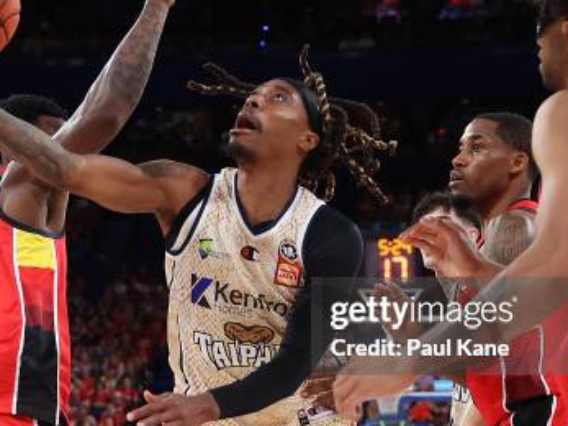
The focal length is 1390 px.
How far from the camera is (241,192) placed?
4971mm

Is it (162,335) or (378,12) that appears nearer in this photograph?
(162,335)

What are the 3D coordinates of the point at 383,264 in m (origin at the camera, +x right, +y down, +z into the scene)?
(0.96, 0.50, 13.45)

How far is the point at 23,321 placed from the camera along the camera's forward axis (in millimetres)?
4687

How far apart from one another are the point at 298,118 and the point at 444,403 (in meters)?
11.5

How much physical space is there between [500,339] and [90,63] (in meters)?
18.8

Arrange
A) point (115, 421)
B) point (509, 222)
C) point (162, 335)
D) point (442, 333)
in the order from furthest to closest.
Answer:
1. point (162, 335)
2. point (115, 421)
3. point (509, 222)
4. point (442, 333)

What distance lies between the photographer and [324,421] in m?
5.03

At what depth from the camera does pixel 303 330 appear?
15.5 feet

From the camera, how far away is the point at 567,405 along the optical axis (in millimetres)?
3082

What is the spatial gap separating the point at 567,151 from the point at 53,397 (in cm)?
240

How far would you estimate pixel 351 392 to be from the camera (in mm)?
3086

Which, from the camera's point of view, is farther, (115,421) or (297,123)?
(115,421)

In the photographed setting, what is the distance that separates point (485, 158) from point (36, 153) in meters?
1.86

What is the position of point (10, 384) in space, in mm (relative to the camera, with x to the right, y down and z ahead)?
(-911, 571, 4607)

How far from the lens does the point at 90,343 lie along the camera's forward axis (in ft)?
63.8

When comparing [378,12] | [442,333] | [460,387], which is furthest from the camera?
[378,12]

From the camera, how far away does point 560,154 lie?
113 inches

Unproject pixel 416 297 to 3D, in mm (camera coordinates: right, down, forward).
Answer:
(448, 285, 4736)

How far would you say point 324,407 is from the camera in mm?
4968

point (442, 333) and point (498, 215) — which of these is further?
point (498, 215)

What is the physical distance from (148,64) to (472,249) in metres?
1.89

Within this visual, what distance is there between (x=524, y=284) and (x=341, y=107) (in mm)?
2824
